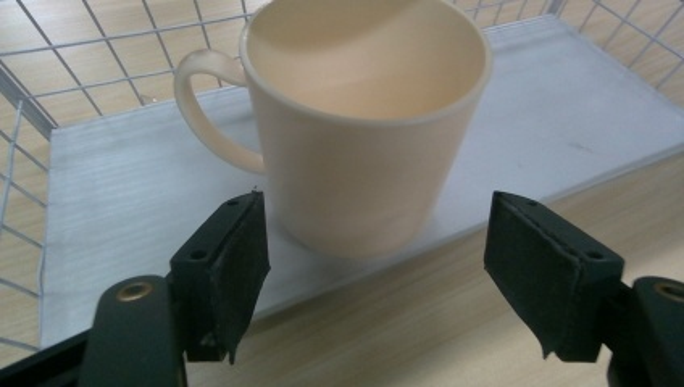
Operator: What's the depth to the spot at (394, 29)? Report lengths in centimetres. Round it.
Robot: about 15 centimetres
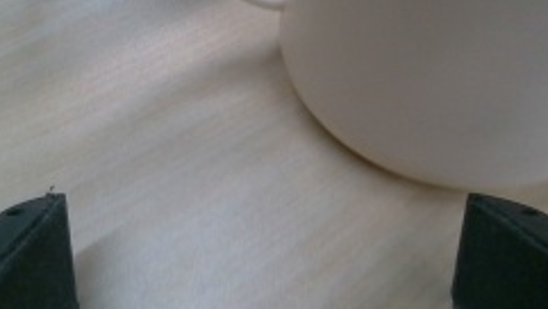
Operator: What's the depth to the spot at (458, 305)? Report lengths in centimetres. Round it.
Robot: about 10 centimetres
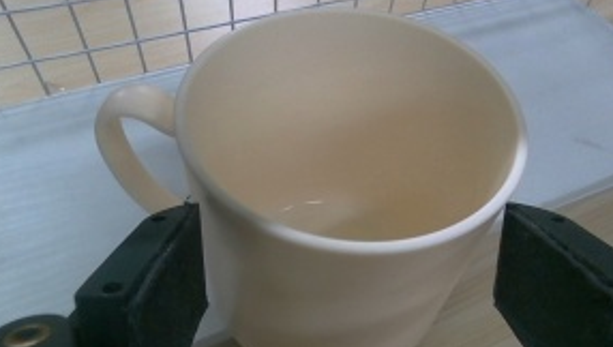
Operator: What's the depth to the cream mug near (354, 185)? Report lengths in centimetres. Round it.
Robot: about 19 centimetres
